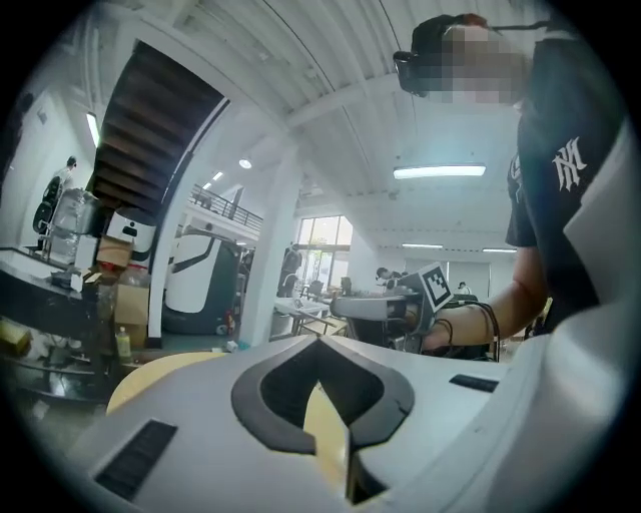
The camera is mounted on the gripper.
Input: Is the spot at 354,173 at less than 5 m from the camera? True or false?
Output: True.
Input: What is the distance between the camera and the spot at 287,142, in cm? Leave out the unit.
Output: 150.7
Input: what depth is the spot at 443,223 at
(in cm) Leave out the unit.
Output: 305.2
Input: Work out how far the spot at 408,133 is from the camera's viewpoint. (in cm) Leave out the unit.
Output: 135.1
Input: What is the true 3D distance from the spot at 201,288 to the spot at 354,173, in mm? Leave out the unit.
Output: 2590
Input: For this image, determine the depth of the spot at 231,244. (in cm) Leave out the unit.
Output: 144.1
